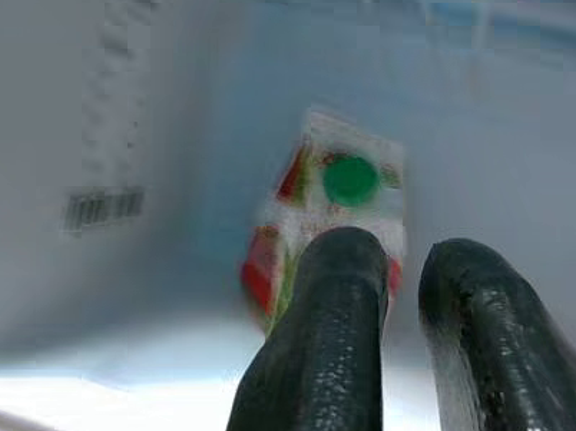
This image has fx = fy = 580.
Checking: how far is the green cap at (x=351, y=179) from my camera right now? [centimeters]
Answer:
The camera is 32.3cm from the green cap at (x=351, y=179).
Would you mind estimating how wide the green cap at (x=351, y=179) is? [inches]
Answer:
Around 1.2in across.
